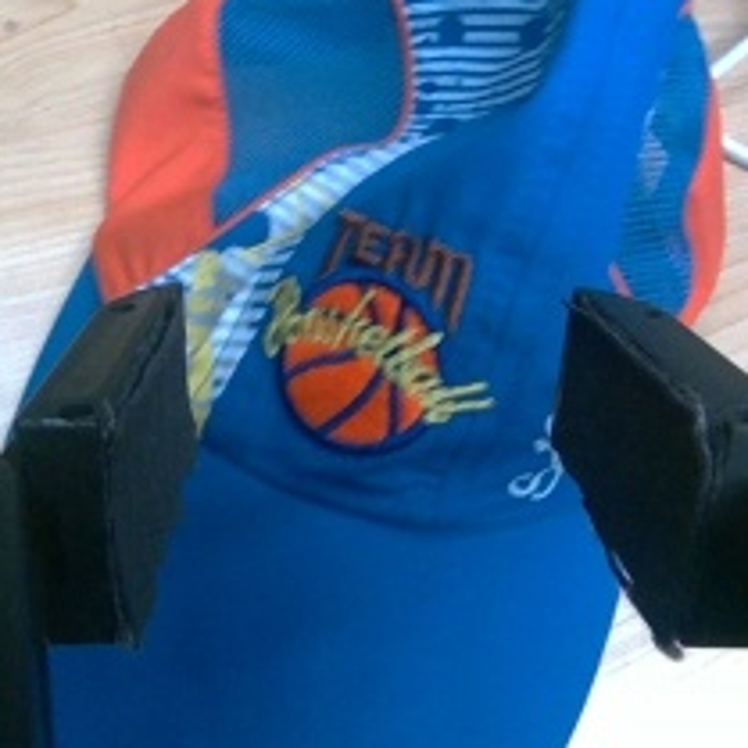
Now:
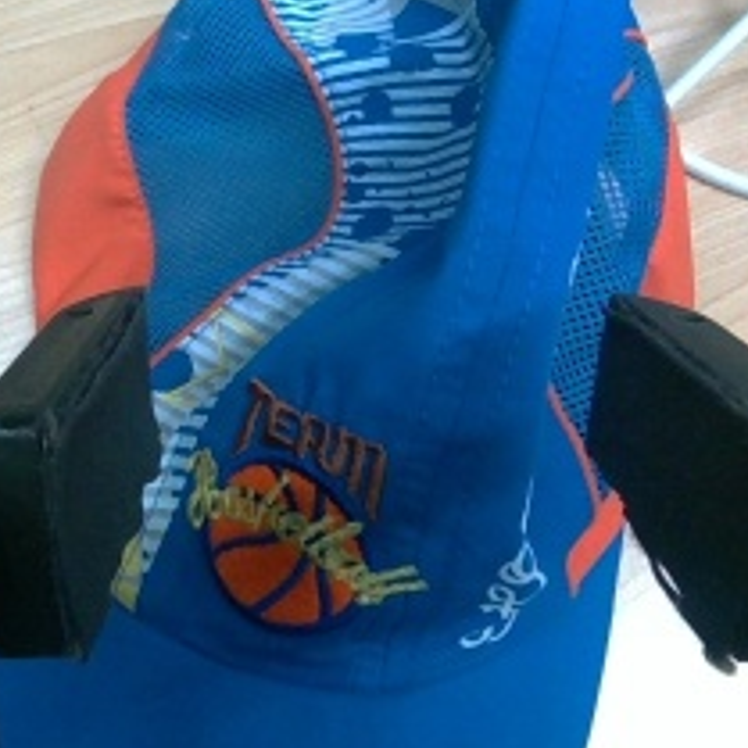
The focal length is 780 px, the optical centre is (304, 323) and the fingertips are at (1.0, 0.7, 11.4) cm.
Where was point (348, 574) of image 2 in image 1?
[420, 389]
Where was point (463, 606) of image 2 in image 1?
[521, 440]
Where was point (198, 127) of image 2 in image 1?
[284, 36]
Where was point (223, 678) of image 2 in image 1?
[285, 506]
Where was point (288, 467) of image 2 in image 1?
[373, 282]
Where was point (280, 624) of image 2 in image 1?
[347, 445]
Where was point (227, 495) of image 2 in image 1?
[308, 318]
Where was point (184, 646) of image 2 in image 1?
[248, 473]
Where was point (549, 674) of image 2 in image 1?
[580, 552]
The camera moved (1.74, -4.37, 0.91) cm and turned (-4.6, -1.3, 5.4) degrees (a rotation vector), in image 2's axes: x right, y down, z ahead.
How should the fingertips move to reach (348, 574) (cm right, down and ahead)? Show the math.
In image 1: (420, 389)
Lens distortion: small
With the camera's turn undone = (420, 389) rotated by (4.6, 1.3, -5.4) degrees = (441, 314)
Shift in y = 314 - 574 = -260 px
Pixels from centre = 314 - 323 = -9 px
Depth = (focal length * move down - pixels from centre * move ahead) / shift = (780 * (-4.37) - (-9) * 0.91) / (-260) = (-3408.6 - (-8.19)) / (-260) = -3400.41 / (-260) = 13.1 cm
Right of the camera = (x - centre x) * depth / focal length = (348 - 304) * 13.1 / 780 = 0.7 cm
Down from the camera = (y - centre y) * depth / focal length = (574 - 323) * 13.1 / 780 = 4.2 cm
From the fingertips = (right, down, depth) - fingertips = (0.7, 4.2, 13.1) - (1.0, 0.7, 11.4) = (-0.3, 3.5, 1.7) cm
Between the fingers? no
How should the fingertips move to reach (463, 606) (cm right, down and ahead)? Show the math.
In image 1: (521, 440)
Lens distortion: small
With the camera's turn undone = (521, 440) rotated by (4.6, 1.3, -5.4) degrees = (546, 356)
Shift in y = 356 - 606 = -250 px
Pixels from centre = 356 - 323 = 33 px
Depth = (focal length * move down - pixels from centre * move ahead) / shift = (780 * (-4.37) - 33 * 0.91) / (-250) = (-3408.6 - 30.03) / (-250) = -3438.63 / (-250) = 13.8 cm
Right of the camera = (x - centre x) * depth / focal length = (463 - 304) * 13.8 / 780 = 2.8 cm
Down from the camera = (y - centre y) * depth / focal length = (606 - 323) * 13.8 / 780 = 5.0 cm
From the fingertips = (right, down, depth) - fingertips = (2.8, 5.0, 13.8) - (1.0, 0.7, 11.4) = (1.8, 4.3, 2.4) cm
Between the fingers? no
